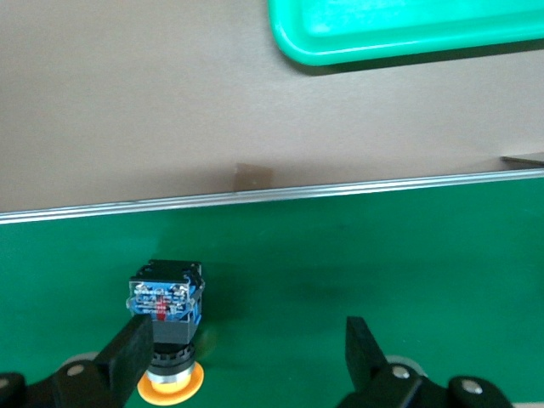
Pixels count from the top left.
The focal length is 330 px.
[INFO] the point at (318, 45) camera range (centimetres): 22
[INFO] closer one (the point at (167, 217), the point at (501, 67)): point at (167, 217)
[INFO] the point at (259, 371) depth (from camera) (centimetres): 21
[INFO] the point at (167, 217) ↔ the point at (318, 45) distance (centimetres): 15
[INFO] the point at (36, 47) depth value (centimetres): 24
